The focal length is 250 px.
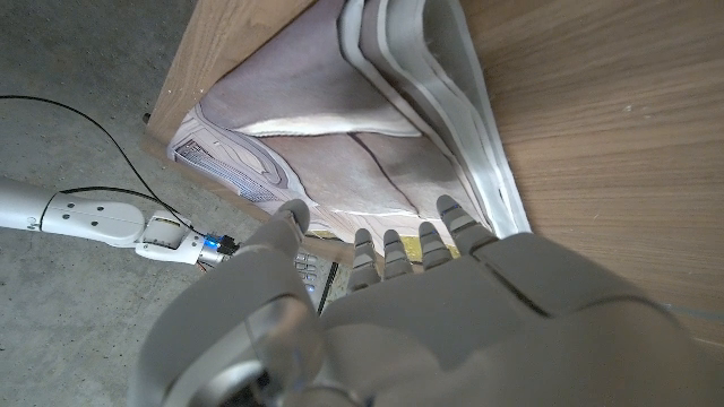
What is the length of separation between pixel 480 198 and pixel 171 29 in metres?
0.94

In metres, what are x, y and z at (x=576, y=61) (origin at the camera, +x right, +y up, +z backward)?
(0.108, 0.067, -0.124)

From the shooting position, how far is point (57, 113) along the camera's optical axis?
1.934ft

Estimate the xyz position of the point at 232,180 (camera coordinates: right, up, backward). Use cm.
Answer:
(-29.6, 6.6, -60.1)

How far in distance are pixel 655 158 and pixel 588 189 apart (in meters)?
0.04

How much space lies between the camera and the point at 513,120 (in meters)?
0.17

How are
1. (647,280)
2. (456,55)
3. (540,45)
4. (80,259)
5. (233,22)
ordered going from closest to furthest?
(540,45) → (456,55) → (233,22) → (647,280) → (80,259)

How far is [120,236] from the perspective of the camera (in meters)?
0.45

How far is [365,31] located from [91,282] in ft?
3.08

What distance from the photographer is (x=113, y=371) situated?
2.335ft

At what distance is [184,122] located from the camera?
433 mm

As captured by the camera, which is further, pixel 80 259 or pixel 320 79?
pixel 80 259

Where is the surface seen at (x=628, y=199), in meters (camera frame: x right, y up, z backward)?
(0.192, 0.007, -0.178)

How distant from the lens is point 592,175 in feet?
0.57

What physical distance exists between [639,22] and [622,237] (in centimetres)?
18.0

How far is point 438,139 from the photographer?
0.676 ft

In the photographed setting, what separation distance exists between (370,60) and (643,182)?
19.2 cm

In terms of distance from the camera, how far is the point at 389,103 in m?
0.20

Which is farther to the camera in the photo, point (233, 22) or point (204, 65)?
point (204, 65)

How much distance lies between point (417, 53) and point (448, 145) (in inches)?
2.98

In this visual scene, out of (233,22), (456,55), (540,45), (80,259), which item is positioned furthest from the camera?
(80,259)

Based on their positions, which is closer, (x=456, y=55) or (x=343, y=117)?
(x=456, y=55)

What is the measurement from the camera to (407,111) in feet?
0.64
